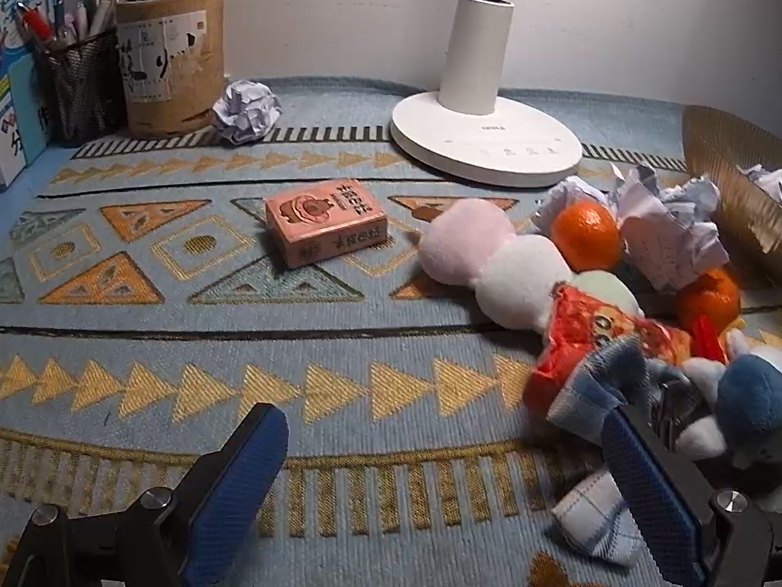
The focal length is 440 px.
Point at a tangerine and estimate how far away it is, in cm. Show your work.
Location: (586, 234)
Edge pixels: (567, 207), (610, 268)
Span in pixels = sqrt((610 - 567)**2 + (268 - 207)**2) = 75 px
Real span ~ 3.6 cm
Depth = focal length * real span / span in pixels = 440 * 3.6 / 75 = 21.1 cm
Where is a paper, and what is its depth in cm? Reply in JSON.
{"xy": [249, 109], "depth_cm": 27.7}
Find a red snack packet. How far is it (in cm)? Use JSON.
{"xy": [582, 322], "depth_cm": 15.4}
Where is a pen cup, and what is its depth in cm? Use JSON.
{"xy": [93, 96], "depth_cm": 27.2}
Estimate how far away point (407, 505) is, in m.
0.136
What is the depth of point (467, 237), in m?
0.204
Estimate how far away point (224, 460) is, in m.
0.081
